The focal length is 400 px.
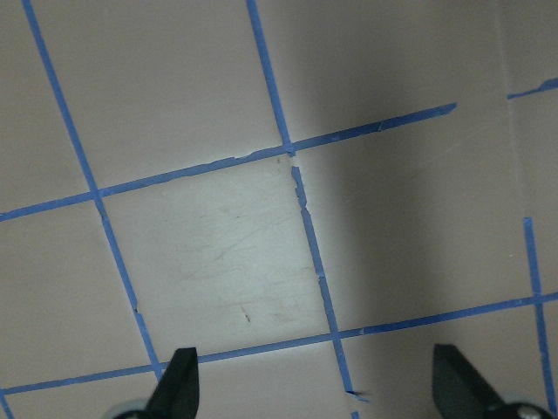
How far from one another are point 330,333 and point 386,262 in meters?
0.115

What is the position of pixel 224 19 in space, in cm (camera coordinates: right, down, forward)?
(-6.1, -20.4, 43.1)

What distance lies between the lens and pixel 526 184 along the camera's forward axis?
0.445m

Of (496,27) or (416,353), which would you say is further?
(416,353)

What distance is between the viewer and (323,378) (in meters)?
0.520

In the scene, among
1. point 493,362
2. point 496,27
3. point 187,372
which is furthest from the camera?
point 493,362

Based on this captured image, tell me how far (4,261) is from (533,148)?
0.646 metres

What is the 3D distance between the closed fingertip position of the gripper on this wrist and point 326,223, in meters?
0.318

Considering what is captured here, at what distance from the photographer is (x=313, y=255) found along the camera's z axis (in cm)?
48.3

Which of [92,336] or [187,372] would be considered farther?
[92,336]

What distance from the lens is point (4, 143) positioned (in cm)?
48.1

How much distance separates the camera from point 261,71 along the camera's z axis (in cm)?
44.0

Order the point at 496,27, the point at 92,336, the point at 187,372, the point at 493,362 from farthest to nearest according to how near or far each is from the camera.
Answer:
the point at 92,336 → the point at 493,362 → the point at 496,27 → the point at 187,372

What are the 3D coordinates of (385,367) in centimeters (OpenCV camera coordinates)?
(13.1, 19.6, 50.9)

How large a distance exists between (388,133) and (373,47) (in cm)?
9.1

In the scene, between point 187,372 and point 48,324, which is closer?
point 187,372

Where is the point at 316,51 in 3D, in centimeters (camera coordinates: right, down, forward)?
(3.8, -17.0, 43.1)

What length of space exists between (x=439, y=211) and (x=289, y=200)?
0.561 feet

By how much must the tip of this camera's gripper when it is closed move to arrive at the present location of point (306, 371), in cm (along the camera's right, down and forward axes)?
(2.0, 14.8, 35.9)

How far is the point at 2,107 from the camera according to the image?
471 millimetres

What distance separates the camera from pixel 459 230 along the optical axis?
1.517 feet

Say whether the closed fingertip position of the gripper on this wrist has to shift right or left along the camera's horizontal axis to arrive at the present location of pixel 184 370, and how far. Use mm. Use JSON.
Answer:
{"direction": "left", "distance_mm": 43}

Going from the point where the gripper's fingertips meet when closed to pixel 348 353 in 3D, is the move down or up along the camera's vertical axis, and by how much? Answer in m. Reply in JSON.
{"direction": "down", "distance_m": 0.121}

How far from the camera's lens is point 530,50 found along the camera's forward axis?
16.32 inches

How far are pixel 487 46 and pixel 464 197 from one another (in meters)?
0.159

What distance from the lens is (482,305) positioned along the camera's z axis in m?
0.480

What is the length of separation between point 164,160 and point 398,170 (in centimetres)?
26.9
